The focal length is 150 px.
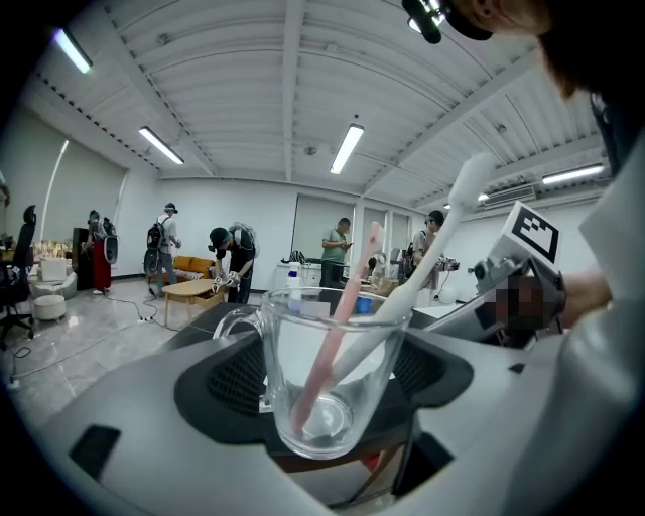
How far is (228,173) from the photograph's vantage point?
3104mm

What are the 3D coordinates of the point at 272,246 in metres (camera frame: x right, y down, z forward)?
(-1.240, -0.255, 3.533)

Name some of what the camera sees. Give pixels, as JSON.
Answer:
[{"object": "white toothbrush", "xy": [428, 265]}, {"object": "glass mug", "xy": [320, 375]}, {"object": "pink toothbrush", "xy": [341, 324]}]

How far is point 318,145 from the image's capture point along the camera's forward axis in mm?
2075

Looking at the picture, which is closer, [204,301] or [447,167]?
[204,301]

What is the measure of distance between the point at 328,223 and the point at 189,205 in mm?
3615

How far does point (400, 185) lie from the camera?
3283 millimetres

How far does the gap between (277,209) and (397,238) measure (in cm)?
349.0

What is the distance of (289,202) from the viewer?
11.986 feet

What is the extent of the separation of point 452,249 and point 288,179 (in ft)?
17.218

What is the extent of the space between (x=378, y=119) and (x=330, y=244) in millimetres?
1991

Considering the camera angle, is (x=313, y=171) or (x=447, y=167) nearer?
(x=447, y=167)

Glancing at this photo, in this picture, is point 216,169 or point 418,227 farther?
point 418,227

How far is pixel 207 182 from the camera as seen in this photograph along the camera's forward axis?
311.3 centimetres

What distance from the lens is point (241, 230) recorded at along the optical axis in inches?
72.30

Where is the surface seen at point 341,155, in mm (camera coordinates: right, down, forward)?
(258, -1568, 2090)

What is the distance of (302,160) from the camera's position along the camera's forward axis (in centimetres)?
280.6

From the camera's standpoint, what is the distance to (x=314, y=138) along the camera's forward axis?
2.130 metres
